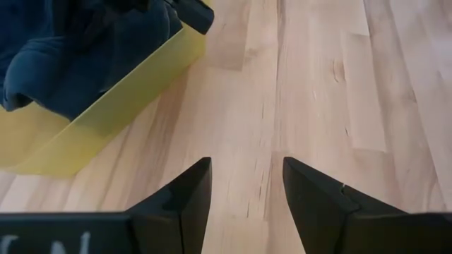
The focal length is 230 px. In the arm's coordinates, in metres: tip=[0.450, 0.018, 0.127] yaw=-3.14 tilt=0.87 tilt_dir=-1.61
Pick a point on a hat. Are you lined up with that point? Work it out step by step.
Hat: at (78, 56)
Spot straight below the gripper: (232, 216)
Error right in the image ≈ -0.136 m
Error up in the image ≈ 0.114 m
Image right, in the arm's axes = (cos(yaw), sin(yaw)) = (cos(-3.14), sin(-3.14)) = (-1.000, -0.002)
Image up, in the arm's axes = (-sin(yaw), cos(yaw)) = (0.002, -1.000)
Move = error right × image right + error up × image up = -0.136 × (-1.000, -0.002) + 0.114 × (0.002, -1.000) = (0.136, -0.114) m
Goal = tip + move = (0.450, 0.018) + (0.136, -0.114) = (0.586, -0.096) m
Distance to move = √(0.136² + (-0.114)²) = 0.177 m
Lined up (within 0.02 m)? 0.177 ≥ 0.02, so no
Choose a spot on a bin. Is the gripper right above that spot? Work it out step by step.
Bin: at (106, 116)
Spot straight below the gripper: (232, 216)
Error right in the image ≈ -0.122 m
Error up in the image ≈ 0.082 m
Image right, in the arm's axes = (cos(yaw), sin(yaw)) = (cos(-3.14), sin(-3.14)) = (-1.000, -0.002)
Image up, in the arm's axes = (-sin(yaw), cos(yaw)) = (0.002, -1.000)
Move = error right × image right + error up × image up = -0.122 × (-1.000, -0.002) + 0.082 × (0.002, -1.000) = (0.122, -0.082) m
Goal = tip + move = (0.450, 0.018) + (0.122, -0.082) = (0.572, -0.064) m
Distance to move = √(0.122² + (-0.082)²) = 0.147 m
Lined up (within 0.02 m)? 0.147 ≥ 0.02, so no
